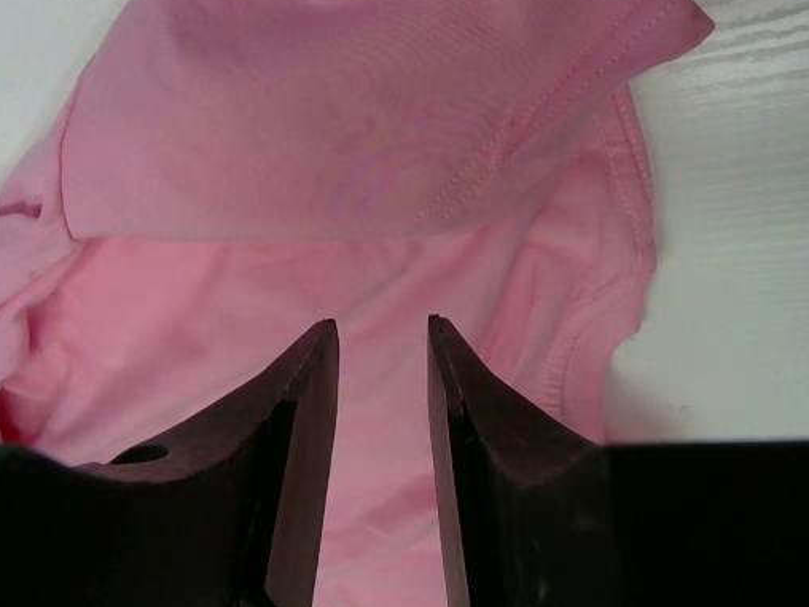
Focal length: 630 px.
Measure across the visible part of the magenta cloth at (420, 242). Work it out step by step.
True size ≈ 20.7 cm
Endpoints: (70, 98), (633, 330)
Apparent size = √((633 − 70)² + (330 − 98)²) = 609 px
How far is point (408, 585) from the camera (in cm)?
40.8
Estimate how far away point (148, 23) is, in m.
0.17
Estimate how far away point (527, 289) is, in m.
0.23
